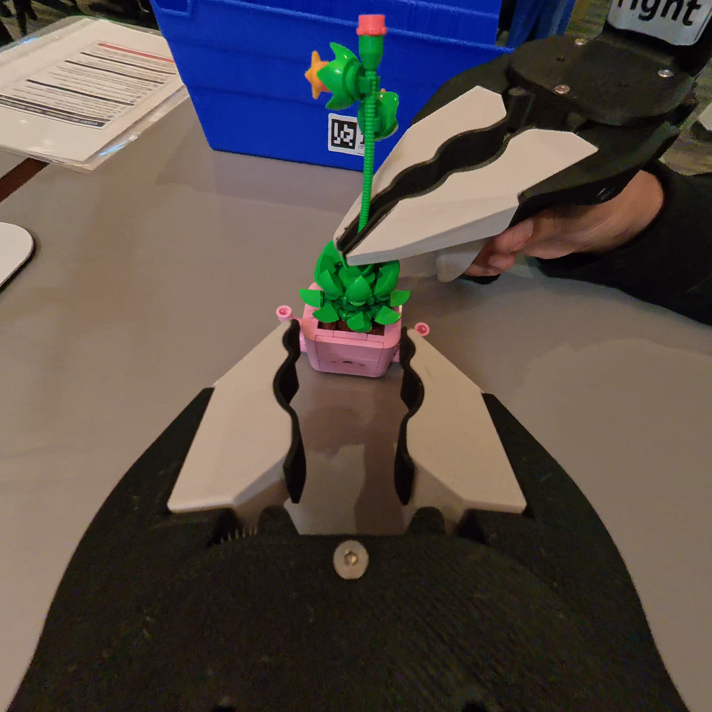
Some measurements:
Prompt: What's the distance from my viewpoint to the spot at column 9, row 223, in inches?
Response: 8.6 in

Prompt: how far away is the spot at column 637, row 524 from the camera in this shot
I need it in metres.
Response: 0.162 m

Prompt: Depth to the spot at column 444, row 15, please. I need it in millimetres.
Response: 325 mm

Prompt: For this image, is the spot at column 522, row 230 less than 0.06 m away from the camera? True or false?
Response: false

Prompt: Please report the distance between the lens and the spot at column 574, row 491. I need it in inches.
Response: 2.6 in

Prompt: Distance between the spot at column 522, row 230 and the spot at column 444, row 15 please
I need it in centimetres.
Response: 37.0 cm

